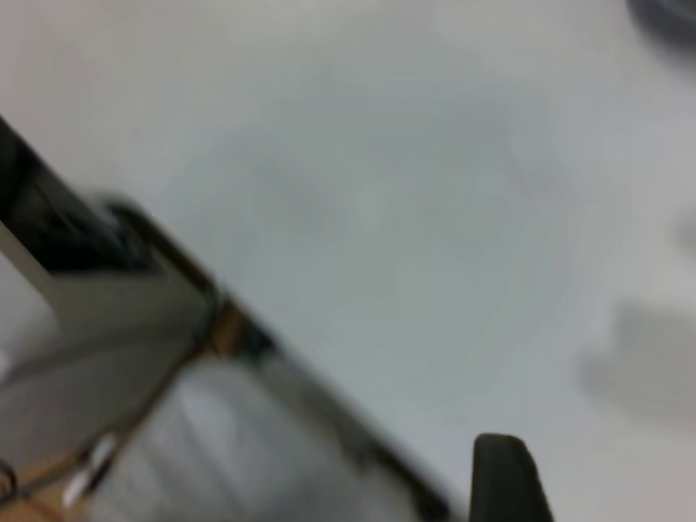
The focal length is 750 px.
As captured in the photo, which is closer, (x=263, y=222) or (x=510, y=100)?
(x=510, y=100)

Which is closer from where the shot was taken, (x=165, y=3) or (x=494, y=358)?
(x=494, y=358)

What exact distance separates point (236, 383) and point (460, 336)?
14.0cm

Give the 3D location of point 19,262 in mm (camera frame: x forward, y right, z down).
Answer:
(516, -225, 1)

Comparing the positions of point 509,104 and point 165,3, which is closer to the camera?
point 509,104

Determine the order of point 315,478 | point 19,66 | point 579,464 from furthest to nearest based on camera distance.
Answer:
point 19,66
point 315,478
point 579,464

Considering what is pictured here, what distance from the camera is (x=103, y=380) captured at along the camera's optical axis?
49.0cm

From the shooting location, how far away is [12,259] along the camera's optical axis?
1.703 ft

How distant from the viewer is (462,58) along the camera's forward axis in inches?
16.04

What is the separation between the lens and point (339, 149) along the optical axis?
433 mm

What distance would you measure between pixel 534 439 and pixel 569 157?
0.483 ft

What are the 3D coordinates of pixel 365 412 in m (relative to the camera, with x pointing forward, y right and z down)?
(0.427, 0.010, 0.087)

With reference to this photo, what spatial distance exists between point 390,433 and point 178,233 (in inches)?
7.15

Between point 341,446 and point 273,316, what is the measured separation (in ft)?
0.282

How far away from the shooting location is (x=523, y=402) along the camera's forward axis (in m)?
0.394

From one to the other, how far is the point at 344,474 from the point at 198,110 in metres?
0.238

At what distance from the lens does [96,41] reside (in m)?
0.498

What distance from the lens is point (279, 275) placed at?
0.447m

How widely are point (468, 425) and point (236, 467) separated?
14.5 centimetres

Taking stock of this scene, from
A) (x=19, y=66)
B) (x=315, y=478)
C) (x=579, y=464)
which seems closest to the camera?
(x=579, y=464)

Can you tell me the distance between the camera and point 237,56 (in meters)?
0.458

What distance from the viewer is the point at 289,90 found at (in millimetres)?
445

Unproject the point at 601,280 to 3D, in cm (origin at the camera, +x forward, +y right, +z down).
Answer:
(38.0, 12.7, 1.0)
